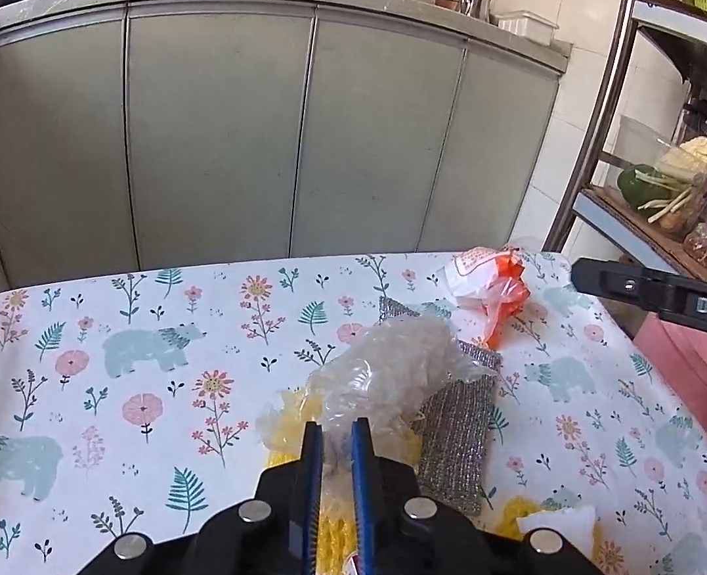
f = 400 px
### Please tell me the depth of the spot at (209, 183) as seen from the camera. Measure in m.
I'd estimate 0.869 meters.

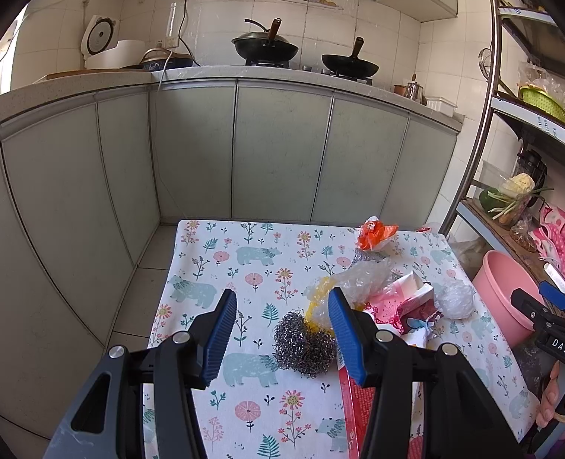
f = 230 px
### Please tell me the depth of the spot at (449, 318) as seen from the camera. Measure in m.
I'd estimate 0.256 meters.

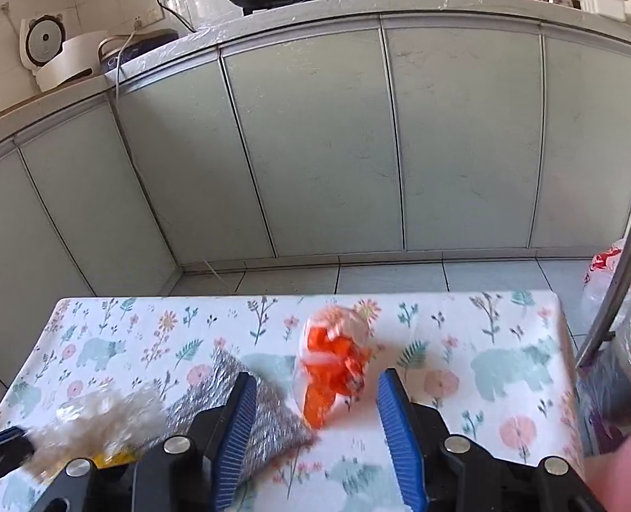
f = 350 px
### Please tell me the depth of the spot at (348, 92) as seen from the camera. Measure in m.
I'd estimate 0.761 meters.

